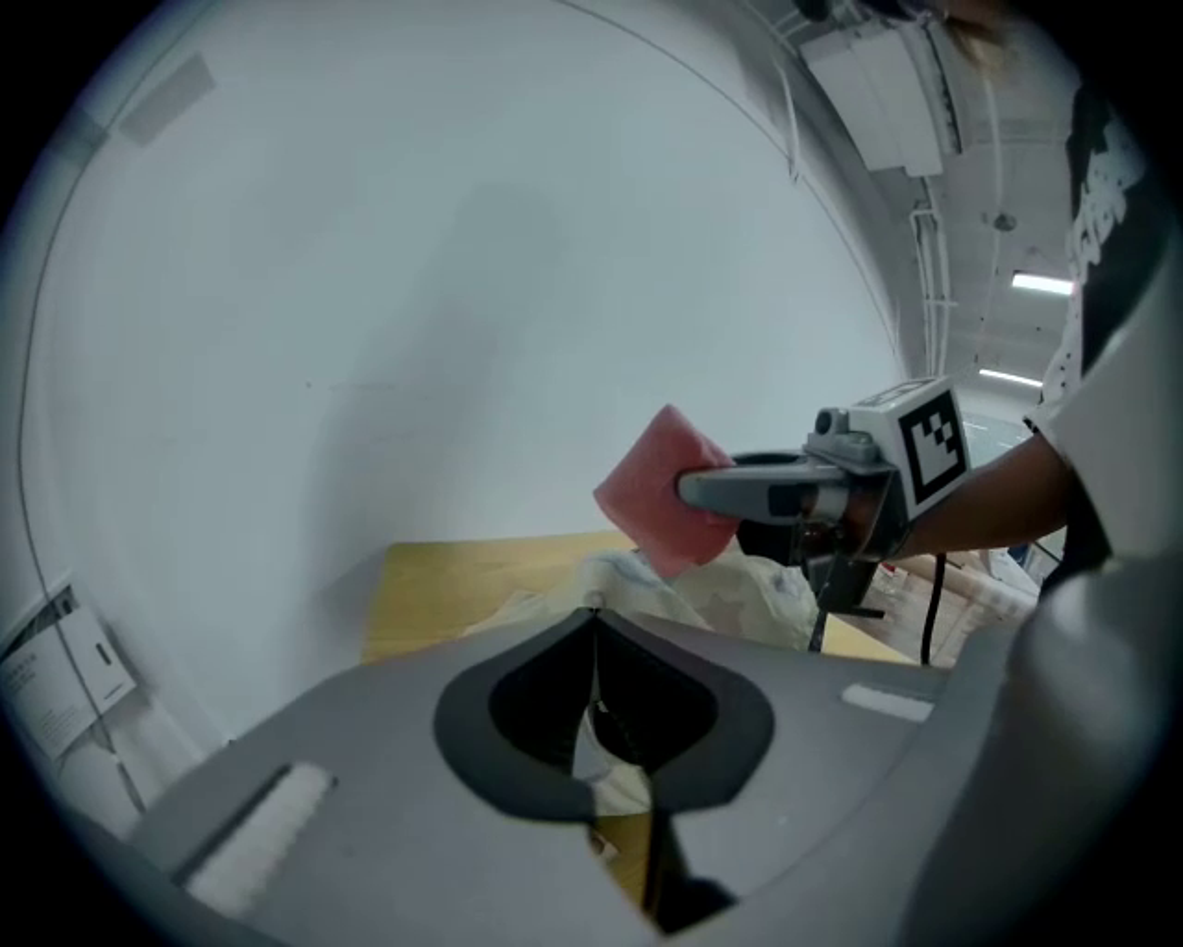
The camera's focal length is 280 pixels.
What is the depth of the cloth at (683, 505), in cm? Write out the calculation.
Physical size ≈ 9.9 cm
Opposite edges: (629, 451), (726, 548)
Size in pixels = √((726 − 629)² + (548 − 451)²) = 137 px
Distance from the camera = focal length × physical size / size in pixels = 280 × 9.9 / 137 = 20.2 cm
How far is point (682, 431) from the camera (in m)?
0.176
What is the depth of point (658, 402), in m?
0.571
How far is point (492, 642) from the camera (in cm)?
7.4
